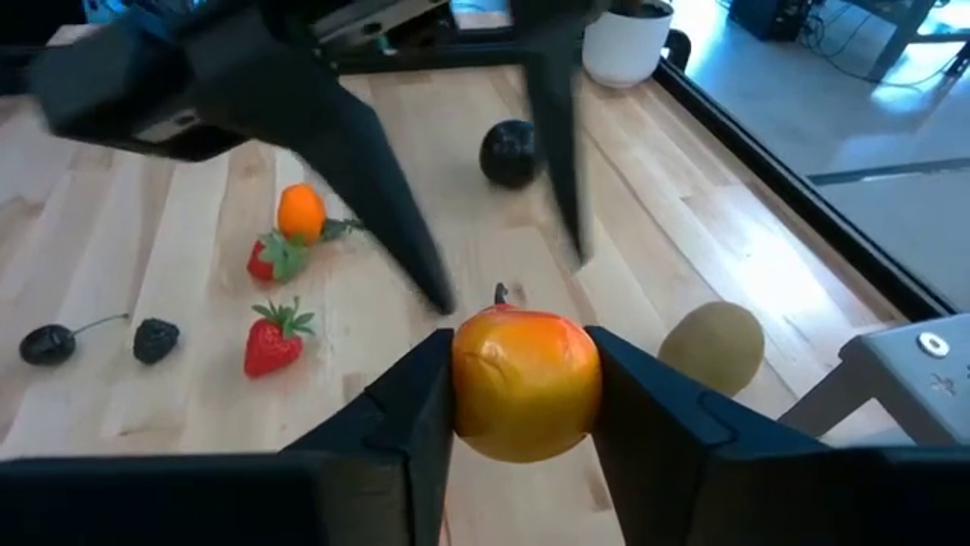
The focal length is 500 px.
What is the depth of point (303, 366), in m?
0.306
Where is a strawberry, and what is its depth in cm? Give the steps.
Pixel: (275, 343)
Endpoints: (248, 333), (302, 342)
Span in the image = sqrt((302 - 248)**2 + (342 - 333)**2) = 55 px
True span ~ 3.1 cm
Depth = focal length * true span / span in the image = 500 * 3.1 / 55 = 28.2 cm
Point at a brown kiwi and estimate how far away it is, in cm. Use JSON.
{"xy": [713, 348], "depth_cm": 28.0}
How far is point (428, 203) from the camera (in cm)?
42.2
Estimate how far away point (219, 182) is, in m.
0.425
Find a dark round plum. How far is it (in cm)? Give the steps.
Pixel: (510, 160)
Endpoints: (500, 121), (517, 189)
Span in the image = sqrt((517 - 500)**2 + (189 - 121)**2) = 70 px
True span ~ 5.9 cm
Depth = focal length * true span / span in the image = 500 * 5.9 / 70 = 42.1 cm
